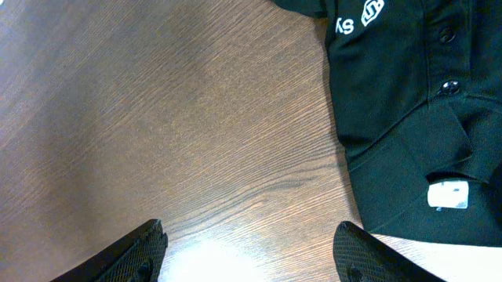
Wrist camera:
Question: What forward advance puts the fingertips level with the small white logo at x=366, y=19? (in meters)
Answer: approx. 0.165 metres

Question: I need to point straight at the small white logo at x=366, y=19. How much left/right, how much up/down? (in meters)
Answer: 0.098 metres to the right, 0.076 metres up

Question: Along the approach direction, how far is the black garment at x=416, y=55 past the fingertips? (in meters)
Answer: approx. 0.156 metres

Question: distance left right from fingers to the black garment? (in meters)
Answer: 0.142 metres to the right

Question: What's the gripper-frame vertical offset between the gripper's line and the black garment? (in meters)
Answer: 0.048 metres up

